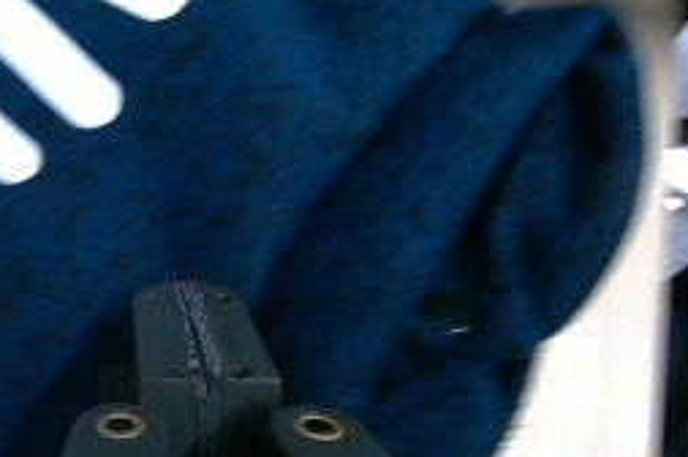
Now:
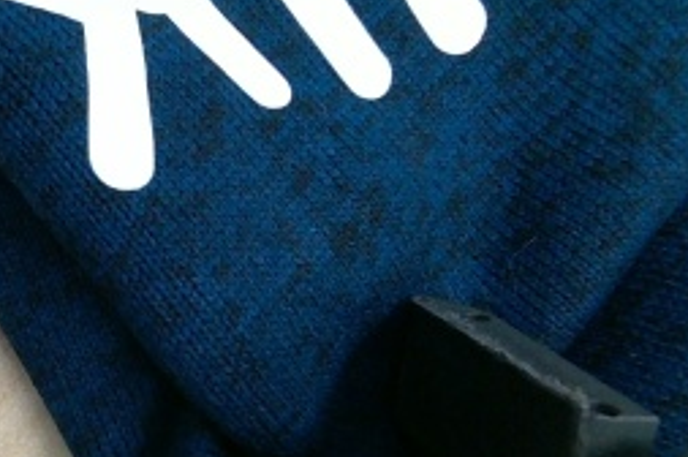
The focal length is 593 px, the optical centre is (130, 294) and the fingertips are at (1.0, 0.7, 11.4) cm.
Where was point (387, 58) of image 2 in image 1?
[35, 142]
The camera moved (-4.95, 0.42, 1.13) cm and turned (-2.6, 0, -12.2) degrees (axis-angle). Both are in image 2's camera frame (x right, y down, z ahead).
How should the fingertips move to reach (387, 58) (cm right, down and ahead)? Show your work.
In image 1: (35, 142)
Lens distortion: small
Without the rotation = (35, 142) rotated by (2.6, 0, 12.2) degrees = (71, 96)
Parallax in x = 71 - 387 = -316 px
Pixels from centre = 71 - 130 = -59 px
Depth = (focal length * move right - pixels from centre * move ahead) / parallax = (593 * (-4.95) - (-59) * 1.13) / (-316) = (-2935.35 - (-66.67)) / (-316) = -2868.68 / (-316) = 9.1 cm
Right of the camera = (x - centre x) * depth / focal length = (387 - 130) * 9.1 / 593 = 3.9 cm
Down from the camera = (y - centre y) * depth / focal length = (58 - 294) * 9.1 / 593 = -3.6 cm
From the fingertips = (right, down, depth) - fingertips = (3.9, -3.6, 9.1) - (1.0, 0.7, 11.4) = (2.9, -4.3, -2.3) cm
Would the fingertips close on that exact spot? no
